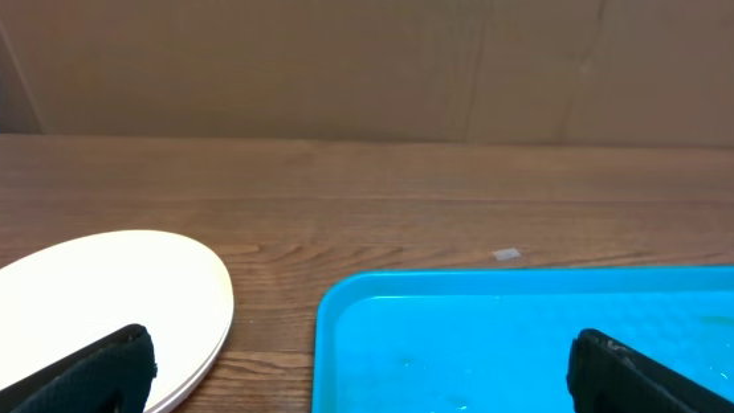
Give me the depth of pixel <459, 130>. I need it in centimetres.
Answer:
Close to 61.9 cm.
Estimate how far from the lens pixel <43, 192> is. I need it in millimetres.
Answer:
The depth is 465 mm.
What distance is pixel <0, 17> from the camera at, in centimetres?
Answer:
Maybe 53.1 cm.
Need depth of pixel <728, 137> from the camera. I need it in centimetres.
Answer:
About 63.3 cm from the camera.
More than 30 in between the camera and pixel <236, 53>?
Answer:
Nope.
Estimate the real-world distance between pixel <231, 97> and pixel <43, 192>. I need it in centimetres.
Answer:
They're about 24.9 cm apart.
